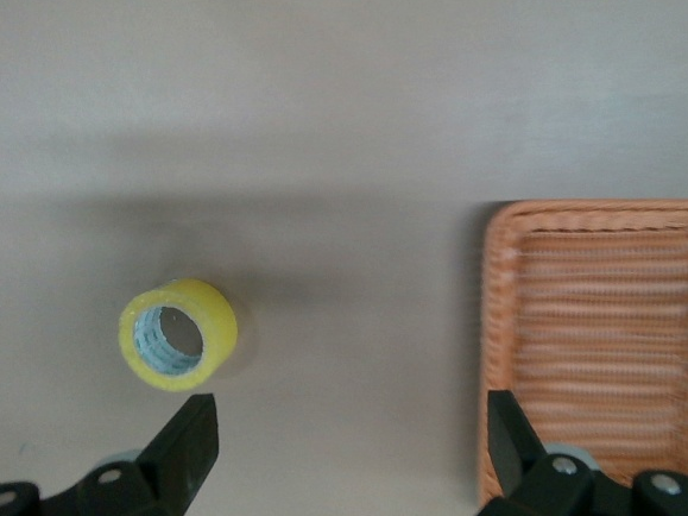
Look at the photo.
Operator: Suppose the tape is slid to the right in the camera's view while the gripper stays still. Relative to the gripper, is the tape moving away from it or toward it?
Robot: toward it
Operator: The tape sits toward which compass direction, west or east, if this photo was taken with the camera level and looking south?
Robot: east
